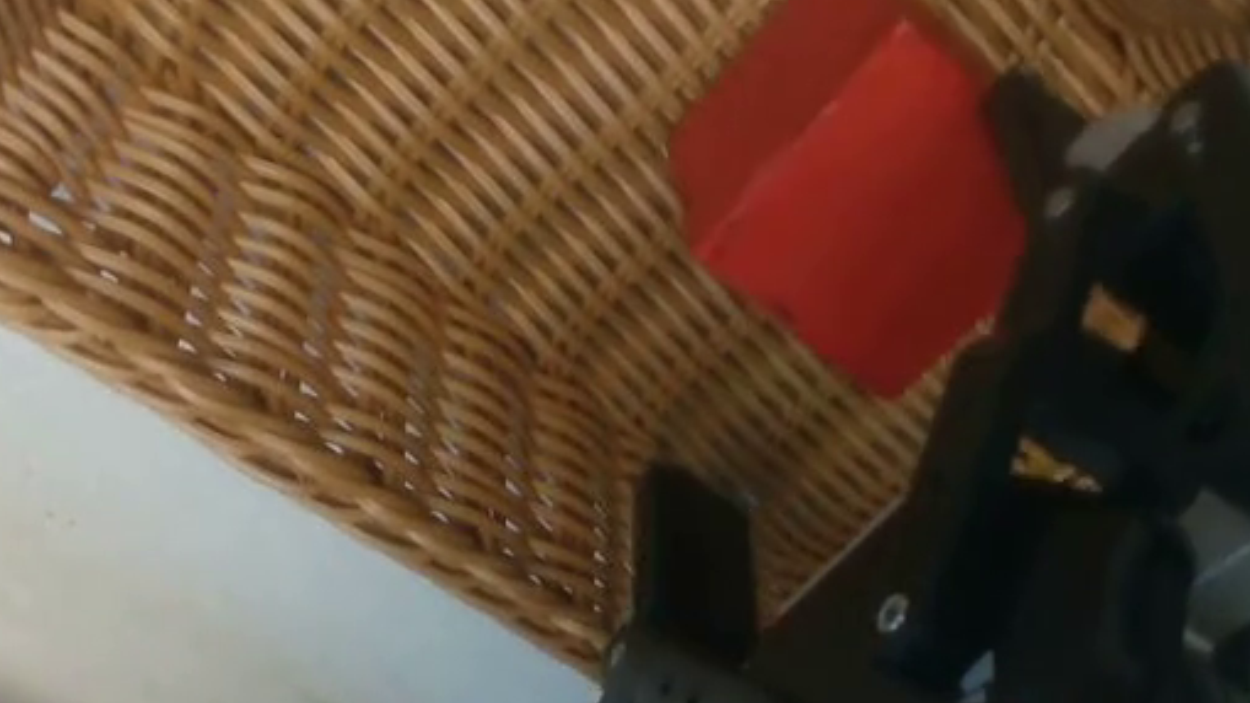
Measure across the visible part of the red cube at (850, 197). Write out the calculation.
Physical size ≈ 5.2 cm
Edge pixels: (756, 304), (974, 58)
Apparent size = √((974 - 756)² + (304 - 58)²) = 329 px
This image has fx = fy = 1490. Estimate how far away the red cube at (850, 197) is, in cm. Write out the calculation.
Distance from the camera = focal length · physical size / apparent size = 1490 · 5.2 / 329 = 23.6 cm
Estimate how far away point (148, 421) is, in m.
0.34
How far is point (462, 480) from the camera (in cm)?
29.5
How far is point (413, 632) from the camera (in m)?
0.39
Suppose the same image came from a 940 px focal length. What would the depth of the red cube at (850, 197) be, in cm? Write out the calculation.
Distance from the camera = focal length · physical size / apparent size = 940 · 5.2 / 329 = 14.9 cm
